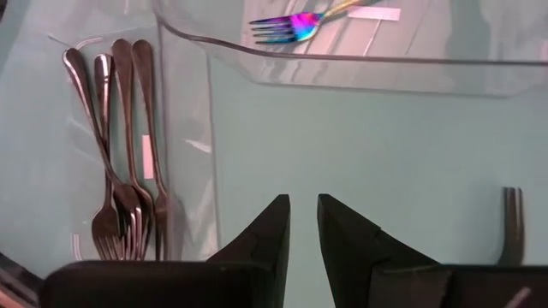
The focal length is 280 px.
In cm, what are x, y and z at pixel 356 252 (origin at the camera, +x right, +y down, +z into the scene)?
(1.9, 2.3, 6.6)

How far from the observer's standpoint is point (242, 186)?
0.233 meters

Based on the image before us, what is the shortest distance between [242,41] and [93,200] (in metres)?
0.200

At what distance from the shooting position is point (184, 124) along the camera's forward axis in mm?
243

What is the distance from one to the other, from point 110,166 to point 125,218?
5.0 centimetres

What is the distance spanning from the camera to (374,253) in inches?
2.43

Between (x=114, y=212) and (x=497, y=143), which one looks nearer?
(x=497, y=143)

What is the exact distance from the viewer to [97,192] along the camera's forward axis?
0.256 metres

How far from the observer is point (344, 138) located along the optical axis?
0.219m

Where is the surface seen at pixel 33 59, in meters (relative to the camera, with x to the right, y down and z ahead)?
(-0.241, -0.097, 0.273)

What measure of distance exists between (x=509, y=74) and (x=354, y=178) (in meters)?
0.134

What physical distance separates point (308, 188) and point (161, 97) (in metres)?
0.154

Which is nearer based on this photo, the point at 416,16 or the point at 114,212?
the point at 416,16

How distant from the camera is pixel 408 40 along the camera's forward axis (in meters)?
0.211

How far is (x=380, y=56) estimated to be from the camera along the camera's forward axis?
215mm

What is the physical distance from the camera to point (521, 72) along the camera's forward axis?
19.8cm
